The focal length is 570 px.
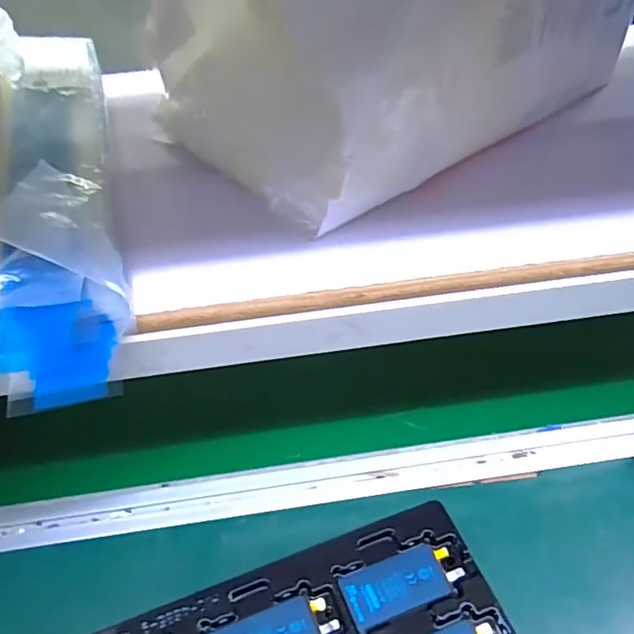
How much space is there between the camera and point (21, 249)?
14.01 inches

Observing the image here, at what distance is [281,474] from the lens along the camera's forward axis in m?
0.537

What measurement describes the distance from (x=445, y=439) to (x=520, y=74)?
1.042 feet

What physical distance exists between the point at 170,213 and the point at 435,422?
0.324 m

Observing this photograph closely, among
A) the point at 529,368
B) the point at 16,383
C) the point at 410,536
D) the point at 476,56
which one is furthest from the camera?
the point at 529,368

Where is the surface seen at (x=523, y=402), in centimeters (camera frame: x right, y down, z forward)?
(21.2, 9.1, 58.4)

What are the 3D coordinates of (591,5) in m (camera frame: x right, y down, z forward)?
(0.190, -0.211, 0.439)

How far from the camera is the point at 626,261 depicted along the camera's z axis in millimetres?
394

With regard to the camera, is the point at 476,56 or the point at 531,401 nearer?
the point at 476,56

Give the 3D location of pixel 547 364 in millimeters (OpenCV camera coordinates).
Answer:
(291, 65, 727)

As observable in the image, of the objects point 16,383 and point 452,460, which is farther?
point 452,460

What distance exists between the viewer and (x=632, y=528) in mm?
501

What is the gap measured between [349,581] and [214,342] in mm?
216

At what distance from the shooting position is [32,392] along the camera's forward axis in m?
0.331

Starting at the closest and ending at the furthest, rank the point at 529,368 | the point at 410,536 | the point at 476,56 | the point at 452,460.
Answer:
1. the point at 476,56
2. the point at 410,536
3. the point at 452,460
4. the point at 529,368

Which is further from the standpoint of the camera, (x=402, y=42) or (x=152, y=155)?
(x=152, y=155)

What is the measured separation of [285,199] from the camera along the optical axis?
0.397 m

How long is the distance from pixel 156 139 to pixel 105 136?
3.8 cm

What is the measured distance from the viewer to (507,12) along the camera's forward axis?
385mm

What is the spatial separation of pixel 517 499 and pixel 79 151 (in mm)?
476

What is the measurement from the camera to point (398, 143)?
38.6 centimetres

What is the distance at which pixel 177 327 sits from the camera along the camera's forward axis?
36.9cm
